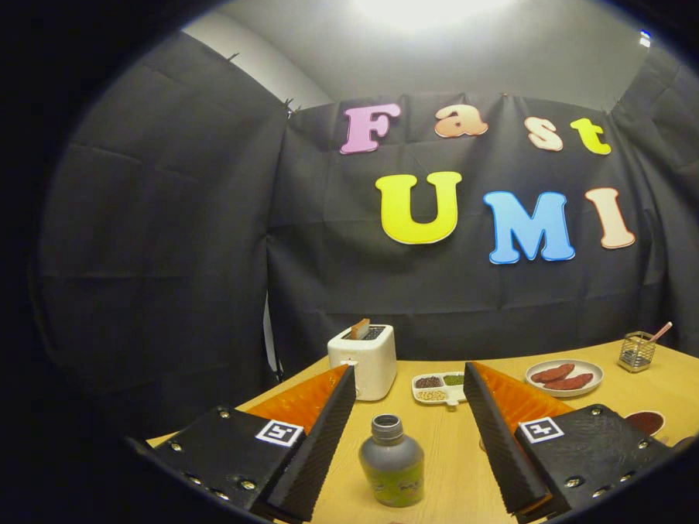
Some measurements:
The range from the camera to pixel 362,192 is 36.0 inches.
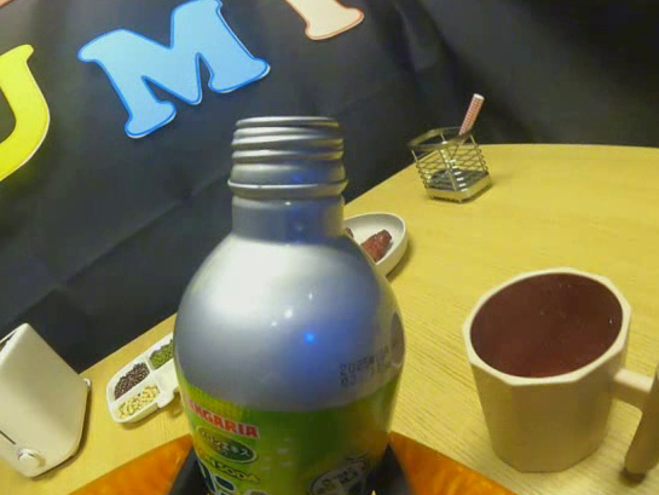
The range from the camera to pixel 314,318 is 3.3 inches.
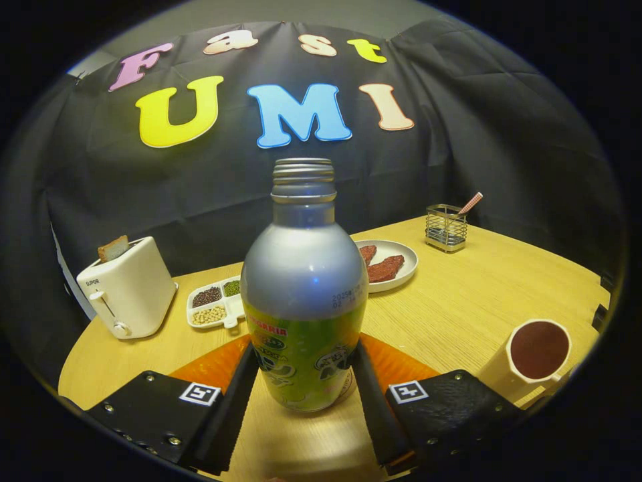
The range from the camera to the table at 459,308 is 10.2 inches.
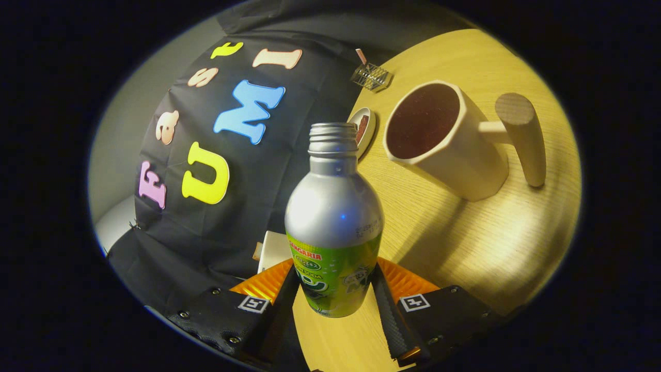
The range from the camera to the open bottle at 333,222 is 3.3 inches.
